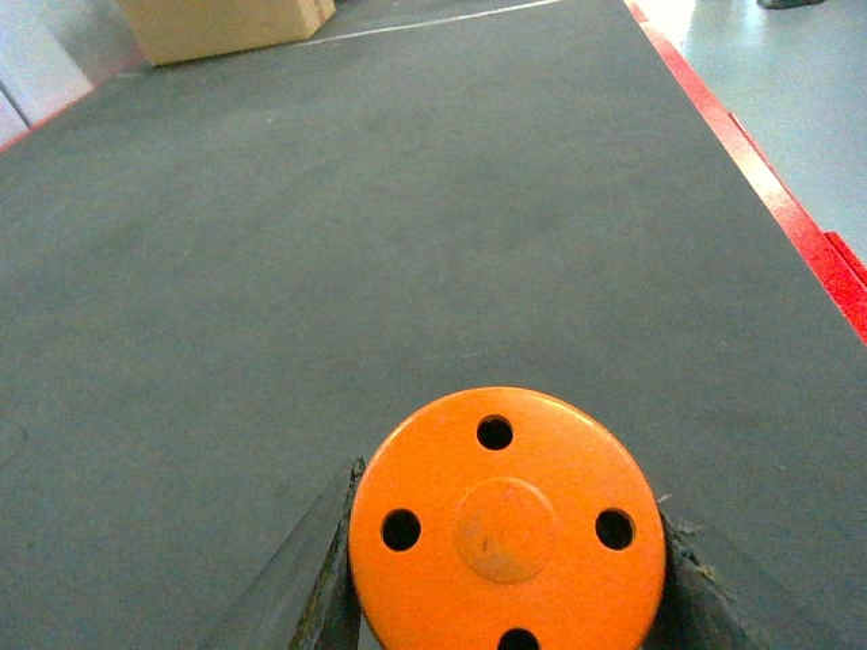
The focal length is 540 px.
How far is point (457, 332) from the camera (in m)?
0.440
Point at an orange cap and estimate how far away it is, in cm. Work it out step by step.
Pixel: (507, 527)
Endpoints: (351, 518), (659, 518)
Apparent size = 659 - 351 = 308 px
Physical size ≈ 4.3 cm
Depth = focal length · physical size / apparent size = 540 · 4.3 / 308 = 7.5 cm
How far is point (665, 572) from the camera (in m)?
0.074
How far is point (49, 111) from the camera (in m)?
1.278
